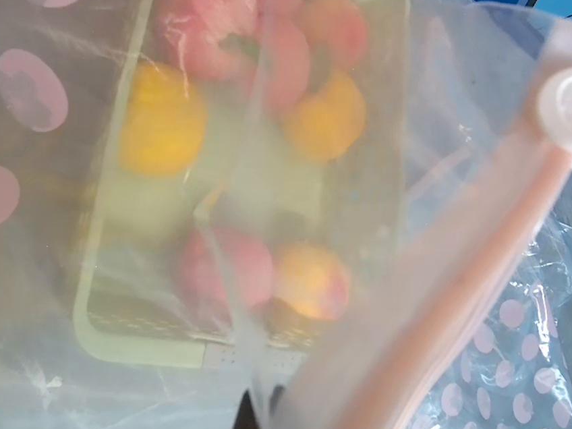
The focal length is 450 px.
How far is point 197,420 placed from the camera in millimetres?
317

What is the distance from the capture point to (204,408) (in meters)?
0.32

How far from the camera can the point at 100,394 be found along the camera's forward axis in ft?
0.92

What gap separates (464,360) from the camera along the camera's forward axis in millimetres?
504

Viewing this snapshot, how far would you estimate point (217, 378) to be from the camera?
12.88 inches

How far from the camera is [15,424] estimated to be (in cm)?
25.2

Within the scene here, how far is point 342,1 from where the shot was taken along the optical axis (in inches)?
13.70
